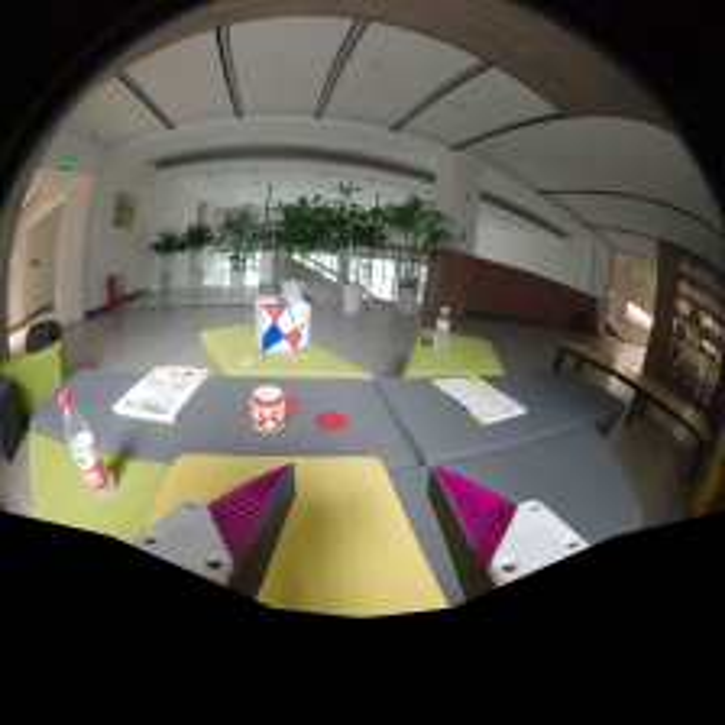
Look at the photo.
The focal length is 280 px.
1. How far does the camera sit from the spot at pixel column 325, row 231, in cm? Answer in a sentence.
It's about 366.7 cm away.
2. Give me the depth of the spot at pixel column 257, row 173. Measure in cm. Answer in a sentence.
I'd say 552.6 cm.
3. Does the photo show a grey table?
yep
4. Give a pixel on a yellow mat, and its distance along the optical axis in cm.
column 351, row 545, 35.9 cm
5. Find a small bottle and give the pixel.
column 441, row 331
